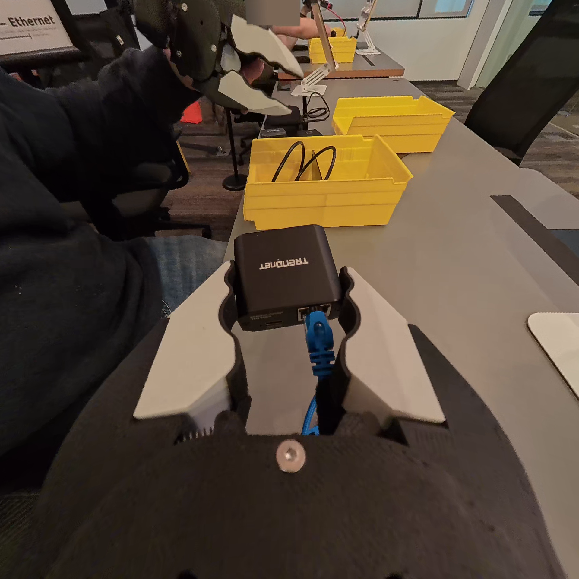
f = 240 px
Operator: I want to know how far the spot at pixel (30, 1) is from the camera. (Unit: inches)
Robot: 17.7 in.
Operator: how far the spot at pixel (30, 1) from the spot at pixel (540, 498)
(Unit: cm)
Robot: 103.7 cm.
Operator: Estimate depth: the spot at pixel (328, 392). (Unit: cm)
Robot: 10.4 cm.
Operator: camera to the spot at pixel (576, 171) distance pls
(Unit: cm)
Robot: 204.9 cm.
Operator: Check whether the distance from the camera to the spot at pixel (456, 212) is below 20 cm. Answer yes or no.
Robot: No.
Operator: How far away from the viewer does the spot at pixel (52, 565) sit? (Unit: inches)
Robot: 1.6 in.
